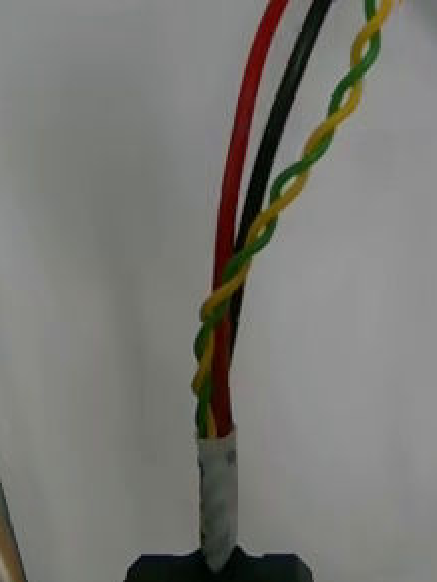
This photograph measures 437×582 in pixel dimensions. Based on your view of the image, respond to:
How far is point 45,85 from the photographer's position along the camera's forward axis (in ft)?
0.406

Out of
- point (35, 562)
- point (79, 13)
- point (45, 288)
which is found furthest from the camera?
point (35, 562)

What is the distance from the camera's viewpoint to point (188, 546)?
165 millimetres

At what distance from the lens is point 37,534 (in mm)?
166

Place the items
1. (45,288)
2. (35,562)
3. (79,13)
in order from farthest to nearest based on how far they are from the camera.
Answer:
(35,562)
(45,288)
(79,13)

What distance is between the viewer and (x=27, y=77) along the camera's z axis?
0.405ft

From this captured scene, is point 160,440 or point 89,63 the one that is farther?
point 160,440

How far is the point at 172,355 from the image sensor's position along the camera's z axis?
0.474 feet

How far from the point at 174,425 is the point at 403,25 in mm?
82

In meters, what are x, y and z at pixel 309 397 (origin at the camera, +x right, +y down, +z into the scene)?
(0.016, 0.019, 0.147)

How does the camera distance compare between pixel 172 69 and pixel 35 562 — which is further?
pixel 35 562

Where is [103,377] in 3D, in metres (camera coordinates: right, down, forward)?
(-0.021, 0.015, 0.148)

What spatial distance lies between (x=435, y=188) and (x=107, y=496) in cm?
8.6

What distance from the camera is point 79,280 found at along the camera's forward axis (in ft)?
0.457

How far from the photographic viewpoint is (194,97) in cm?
12.3

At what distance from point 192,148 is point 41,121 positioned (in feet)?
0.081

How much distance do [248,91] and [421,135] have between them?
2.8cm

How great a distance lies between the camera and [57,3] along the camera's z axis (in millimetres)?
118

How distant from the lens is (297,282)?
0.448ft

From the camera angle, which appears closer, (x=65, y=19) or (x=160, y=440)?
(x=65, y=19)

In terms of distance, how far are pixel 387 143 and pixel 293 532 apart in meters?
0.080

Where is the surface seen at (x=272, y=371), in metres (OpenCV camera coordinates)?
(0.010, 0.014, 0.145)
